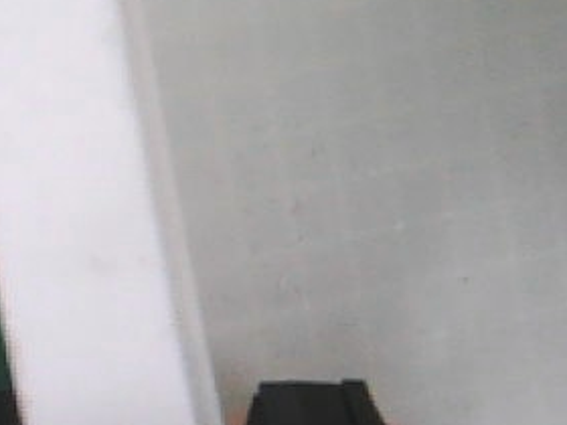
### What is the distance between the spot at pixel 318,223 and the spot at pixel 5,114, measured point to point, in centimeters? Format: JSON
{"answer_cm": 23.3}

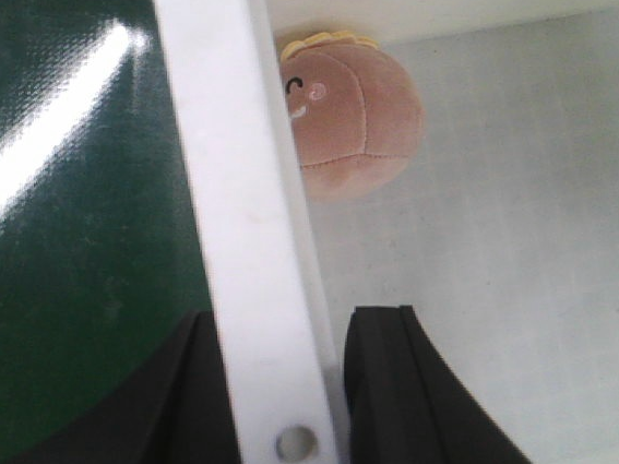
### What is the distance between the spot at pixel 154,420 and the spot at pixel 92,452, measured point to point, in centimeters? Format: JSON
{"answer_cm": 0.9}

